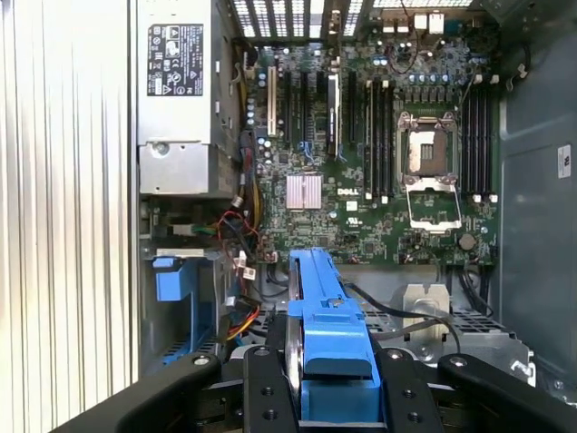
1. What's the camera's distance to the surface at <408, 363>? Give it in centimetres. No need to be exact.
approximately 9 cm
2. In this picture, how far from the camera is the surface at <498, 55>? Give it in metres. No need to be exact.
approximately 0.46 m
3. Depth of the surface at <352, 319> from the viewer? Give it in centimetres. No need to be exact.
approximately 11 cm
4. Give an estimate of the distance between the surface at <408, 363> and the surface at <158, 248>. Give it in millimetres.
approximately 287 mm
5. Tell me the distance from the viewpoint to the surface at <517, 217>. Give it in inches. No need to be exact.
approximately 17 in
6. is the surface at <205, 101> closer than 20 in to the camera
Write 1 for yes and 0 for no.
1
